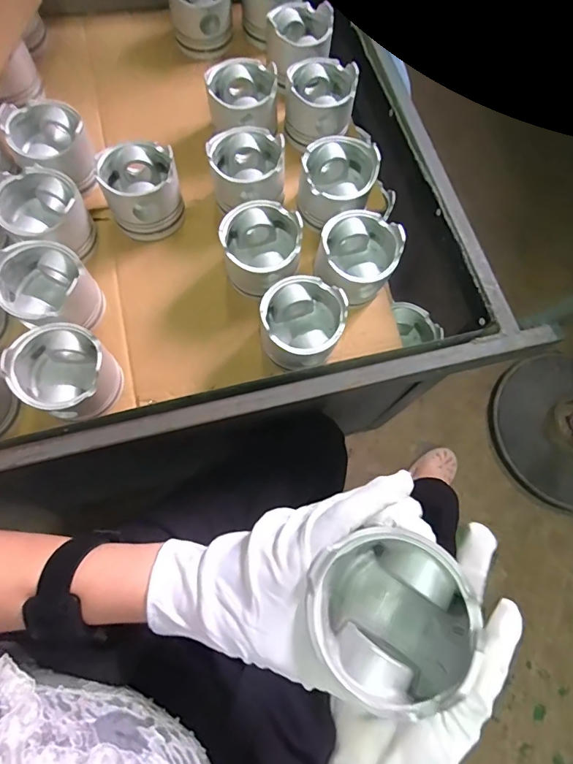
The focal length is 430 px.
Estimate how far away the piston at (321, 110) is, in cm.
58.7
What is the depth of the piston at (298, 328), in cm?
48.8
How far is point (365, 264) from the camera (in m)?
0.48
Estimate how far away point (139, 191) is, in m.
0.51
